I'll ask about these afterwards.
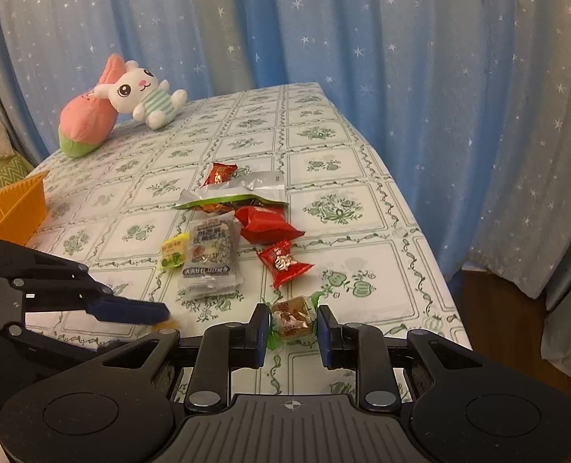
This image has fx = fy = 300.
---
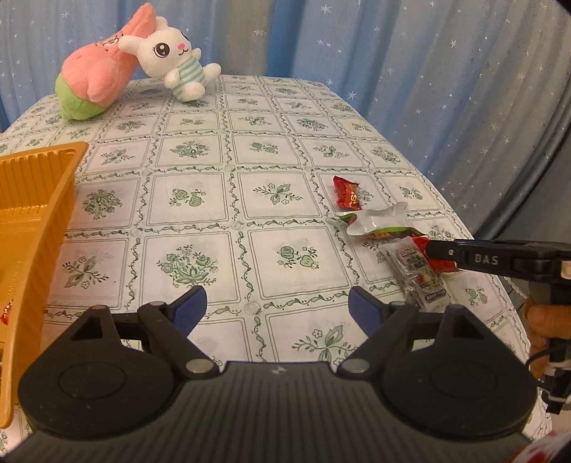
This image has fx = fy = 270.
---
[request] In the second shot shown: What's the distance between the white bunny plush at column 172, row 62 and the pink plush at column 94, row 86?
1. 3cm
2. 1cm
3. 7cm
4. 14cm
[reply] 4.
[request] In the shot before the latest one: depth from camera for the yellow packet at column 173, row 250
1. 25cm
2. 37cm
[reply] 1.
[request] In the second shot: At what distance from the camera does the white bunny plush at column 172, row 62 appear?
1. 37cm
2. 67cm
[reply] 1.
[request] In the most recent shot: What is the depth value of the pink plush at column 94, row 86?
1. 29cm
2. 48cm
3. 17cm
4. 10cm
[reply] 1.
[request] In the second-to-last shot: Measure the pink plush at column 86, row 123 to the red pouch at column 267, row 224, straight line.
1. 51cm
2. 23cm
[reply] 1.
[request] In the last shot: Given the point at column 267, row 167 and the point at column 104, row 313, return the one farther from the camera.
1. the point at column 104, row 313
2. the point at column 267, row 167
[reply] 2.
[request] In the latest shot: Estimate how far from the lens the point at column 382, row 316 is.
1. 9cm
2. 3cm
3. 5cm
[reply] 1.
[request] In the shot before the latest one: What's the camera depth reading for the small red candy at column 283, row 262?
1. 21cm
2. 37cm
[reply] 1.
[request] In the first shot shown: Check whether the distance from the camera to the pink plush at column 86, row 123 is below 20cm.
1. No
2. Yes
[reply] 1.
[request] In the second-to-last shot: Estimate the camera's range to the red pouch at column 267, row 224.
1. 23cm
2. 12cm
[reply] 1.
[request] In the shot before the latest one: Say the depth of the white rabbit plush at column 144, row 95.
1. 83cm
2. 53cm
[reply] 2.
